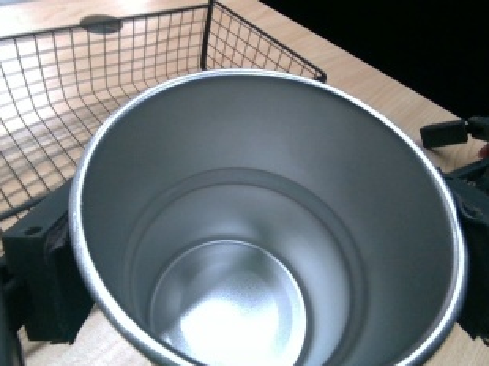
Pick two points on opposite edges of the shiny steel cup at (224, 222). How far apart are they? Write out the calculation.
True size ≈ 7.3 cm
Endpoints: (71, 221), (458, 225)
Apparent size = √((458 - 71)² + (225 - 221)²) = 387 px
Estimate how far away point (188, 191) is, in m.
0.10
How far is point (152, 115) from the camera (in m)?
0.08
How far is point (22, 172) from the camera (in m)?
0.26
